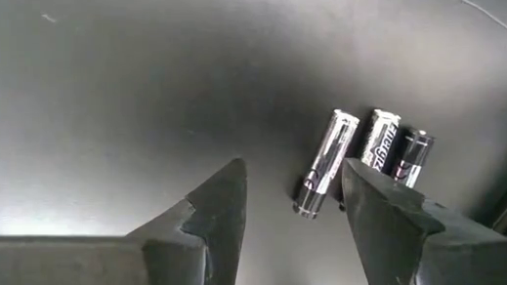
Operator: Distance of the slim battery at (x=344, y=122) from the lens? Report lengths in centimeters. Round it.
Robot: 13cm
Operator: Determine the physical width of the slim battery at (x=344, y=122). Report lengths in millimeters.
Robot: 10mm
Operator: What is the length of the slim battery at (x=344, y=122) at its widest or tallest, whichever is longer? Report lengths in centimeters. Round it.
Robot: 5cm
